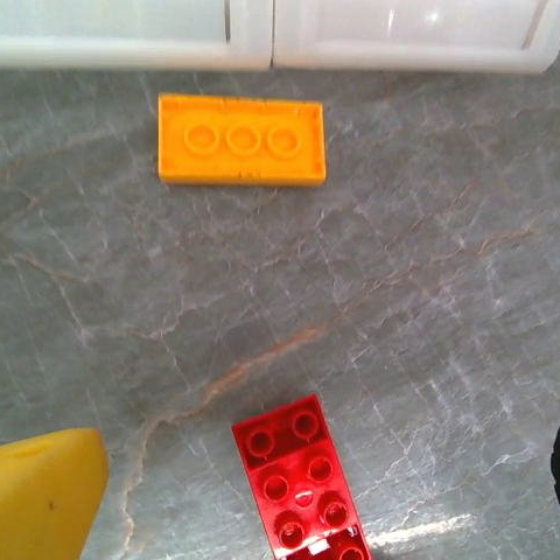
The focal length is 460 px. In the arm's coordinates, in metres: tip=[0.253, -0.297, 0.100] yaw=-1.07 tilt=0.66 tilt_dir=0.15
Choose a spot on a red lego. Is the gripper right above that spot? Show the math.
Red lego: pixel (302, 478)
Spot straight below the gripper: (275, 412)
Error right in the picture: about 0.009 m
Error up in the picture: about -0.022 m
Picture right, in the arm's axes = (cos(yaw), sin(yaw)) = (cos(-1.07), sin(-1.07)) = (0.480, -0.877)
Picture up, in the arm's axes = (-sin(yaw), cos(yaw)) = (0.877, 0.480)
Move = error right * picture right + error up * picture up = 0.009 * (0.480, -0.877) + (-0.022) * (0.877, 0.480) = (-0.015, -0.018) m
New position = tip + move = (0.253, -0.297) + (-0.015, -0.018) = (0.238, -0.315) m
Length of the move = sqrt((-0.015)^2 + (-0.018)^2) = 0.023 m
Lined up (within 0.02 m)? 0.023 >= 0.02, so no
